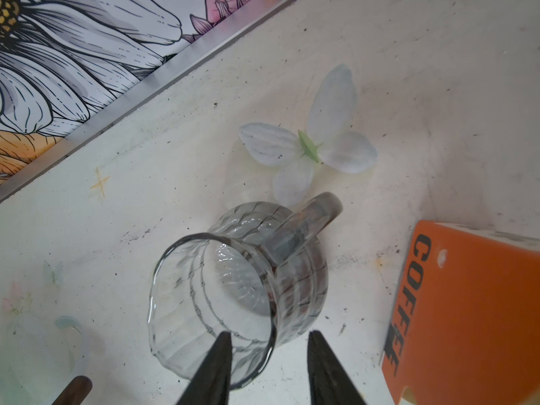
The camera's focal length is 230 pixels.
**Question:** If this shot were displayed mirrored, like a selfie preview, is the orange pack @ [492, 338] on the left or right of the pitcher @ [240, 279]?
**Answer:** Left

**Question:** If the pitcher @ [240, 279] is towed to the right on screen, is it being pulled toward the orange pack @ [492, 338]?
**Answer:** Yes

**Question:** Relative to the pitcher @ [240, 279], does the orange pack @ [492, 338] belong to the foreground or the background of the shot?
**Answer:** The foreground

